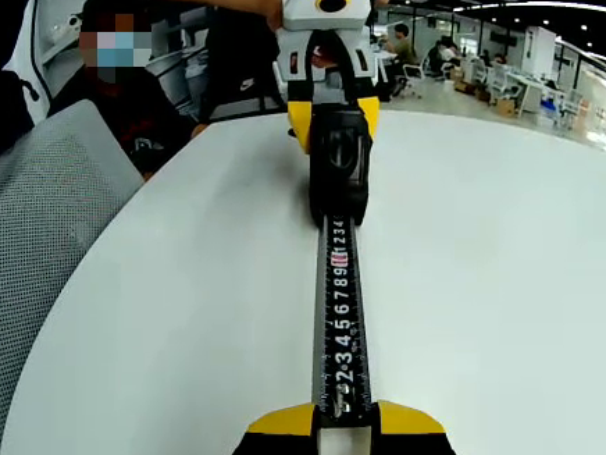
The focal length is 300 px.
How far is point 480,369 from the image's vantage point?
0.403 feet

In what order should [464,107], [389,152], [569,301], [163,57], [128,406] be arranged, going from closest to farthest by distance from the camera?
1. [128,406]
2. [569,301]
3. [389,152]
4. [163,57]
5. [464,107]

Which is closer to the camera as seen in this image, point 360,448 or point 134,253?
point 360,448

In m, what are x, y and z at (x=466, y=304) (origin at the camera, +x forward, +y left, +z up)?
(0.160, -0.102, -0.047)

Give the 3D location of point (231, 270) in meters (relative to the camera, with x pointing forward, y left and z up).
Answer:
(0.207, 0.052, -0.030)

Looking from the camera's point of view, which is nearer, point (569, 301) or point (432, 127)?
point (569, 301)

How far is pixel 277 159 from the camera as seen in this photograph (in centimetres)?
36.6

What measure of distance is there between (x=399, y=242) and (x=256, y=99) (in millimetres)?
1100

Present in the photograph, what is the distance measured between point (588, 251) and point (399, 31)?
513.2 cm

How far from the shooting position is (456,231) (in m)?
0.219

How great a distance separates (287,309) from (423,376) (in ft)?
0.290

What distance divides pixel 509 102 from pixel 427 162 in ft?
14.773

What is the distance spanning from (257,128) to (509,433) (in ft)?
1.704

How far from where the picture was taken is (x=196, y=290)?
0.636ft

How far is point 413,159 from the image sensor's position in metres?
0.339

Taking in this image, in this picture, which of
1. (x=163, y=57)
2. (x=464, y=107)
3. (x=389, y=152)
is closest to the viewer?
(x=389, y=152)

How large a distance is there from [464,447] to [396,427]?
0.061 m

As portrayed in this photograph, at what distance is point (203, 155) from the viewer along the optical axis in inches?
16.46

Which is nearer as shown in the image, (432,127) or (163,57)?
(432,127)

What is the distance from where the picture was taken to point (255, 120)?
1.794 feet

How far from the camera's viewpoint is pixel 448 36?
4.272 meters

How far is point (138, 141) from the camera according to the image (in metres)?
0.810

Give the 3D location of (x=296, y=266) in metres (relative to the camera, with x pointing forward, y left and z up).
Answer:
(0.204, 0.005, -0.027)
